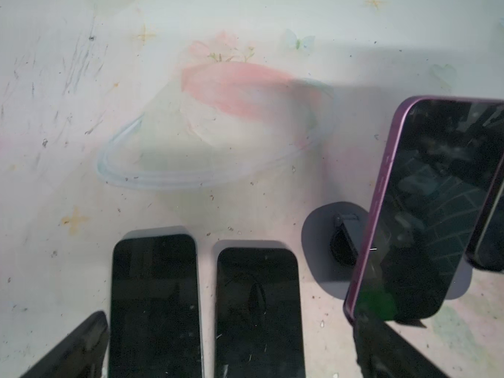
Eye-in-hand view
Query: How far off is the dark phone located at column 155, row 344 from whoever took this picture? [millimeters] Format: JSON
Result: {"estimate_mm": 199}
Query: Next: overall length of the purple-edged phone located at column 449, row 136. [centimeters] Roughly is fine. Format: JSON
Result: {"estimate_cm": 14}
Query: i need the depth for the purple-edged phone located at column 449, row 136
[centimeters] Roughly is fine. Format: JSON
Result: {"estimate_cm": 14}
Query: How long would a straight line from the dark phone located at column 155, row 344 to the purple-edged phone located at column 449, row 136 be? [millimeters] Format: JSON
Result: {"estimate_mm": 240}
